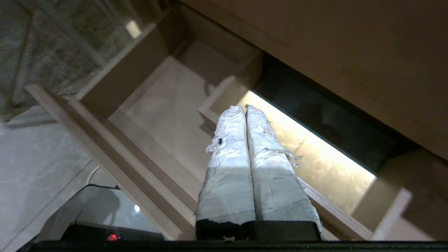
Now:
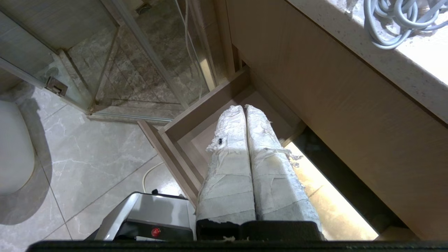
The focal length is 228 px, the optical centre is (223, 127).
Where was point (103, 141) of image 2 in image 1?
[30, 151]
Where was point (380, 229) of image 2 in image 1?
[376, 168]
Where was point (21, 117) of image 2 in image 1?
out of view
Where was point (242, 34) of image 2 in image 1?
out of view
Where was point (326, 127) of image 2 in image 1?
[278, 25]
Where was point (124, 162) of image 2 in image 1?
[60, 170]
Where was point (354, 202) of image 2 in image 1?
[339, 144]
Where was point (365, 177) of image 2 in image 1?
[345, 85]
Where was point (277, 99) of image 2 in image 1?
[219, 35]
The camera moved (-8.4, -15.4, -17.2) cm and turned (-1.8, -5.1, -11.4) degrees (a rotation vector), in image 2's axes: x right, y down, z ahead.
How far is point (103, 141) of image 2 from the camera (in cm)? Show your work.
Same point in image 1: (30, 151)
Lens distortion: small
With the camera's turn undone = (30, 151) rotated by (1.8, 5.1, 11.4) degrees = (62, 108)
Parallax in x = 62 - 103 = -41 px
Pixels from centre = 62 - 223 = -161 px
Depth = (focal length * move right - pixels from centre * move ahead) / parallax = (228 * (-8.4) - (-161) * (-17.2)) / (-41) = (-1915.2 - 2769.2) / (-41) = -4684.4 / (-41) = 114.3 cm
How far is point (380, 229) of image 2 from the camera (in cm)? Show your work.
Same point in image 1: (376, 168)
Lens distortion: small
With the camera's turn undone = (376, 168) rotated by (1.8, 5.1, 11.4) degrees = (395, 196)
Parallax in y = 196 - 229 = -33 px
Pixels from centre = 196 - 127 = 69 px
Depth = (focal length * move down - pixels from centre * move ahead) / parallax = (228 * (-15.4) - 69 * (-17.2)) / (-33) = (-3511.2 - (-1186.8)) / (-33) = -2324.4 / (-33) = 70.4 cm
